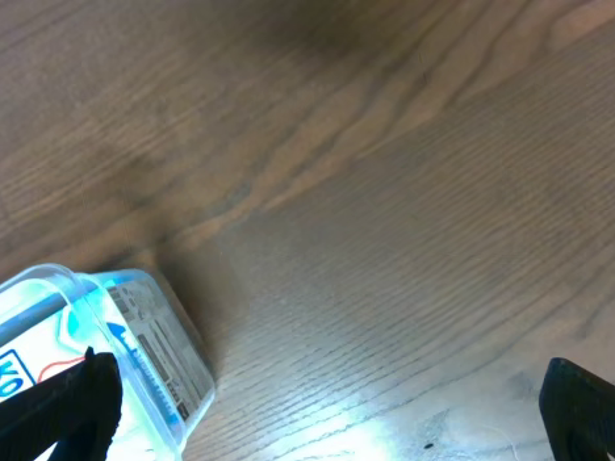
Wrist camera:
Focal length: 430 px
Prompt: Along the gripper's axis, how far is the container at pixel [20, 335] ahead of the jaws, in metres?
Response: ~0.15 m

Prompt: Identify whether the container at pixel [20, 335] is left or right of the gripper in the image.
Response: Left

